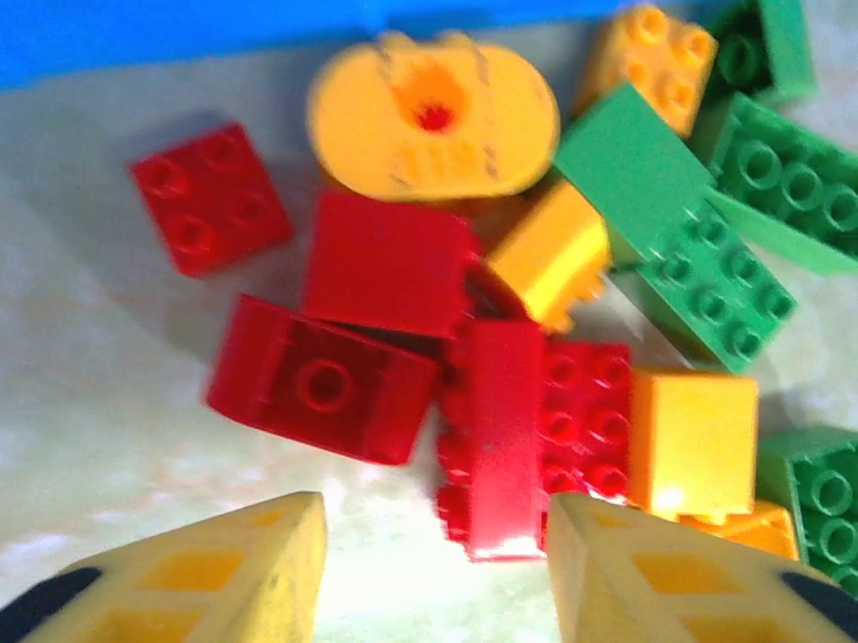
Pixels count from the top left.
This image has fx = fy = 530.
Say the red plastic brick at (216, 208) is blown rightward. Does it drift toward the edge or the middle of the image?
Answer:
the middle
Which side of the image, left or right, is farther from the yellow brick at (650, 50)?
Answer:
left
Rotate the picture 270 degrees clockwise. Does the red lego at (392, 264) end up above or below the red plastic brick at (216, 208)?
Answer:
above
A person stands across from the camera looking straight at it. To that person, is the red lego at (392, 264) on the right or left side of the yellow brick at (650, 50)?
Answer:
right
